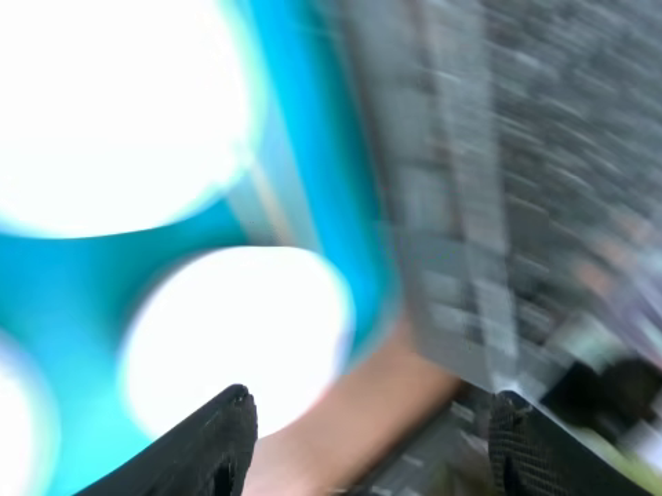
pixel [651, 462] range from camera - 35.9 centimeters.
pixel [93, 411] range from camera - 26.5 centimeters.
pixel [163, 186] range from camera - 20.9 centimeters.
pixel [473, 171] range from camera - 26.1 centimeters.
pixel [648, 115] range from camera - 43.6 centimeters.
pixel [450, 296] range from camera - 33.6 centimeters.
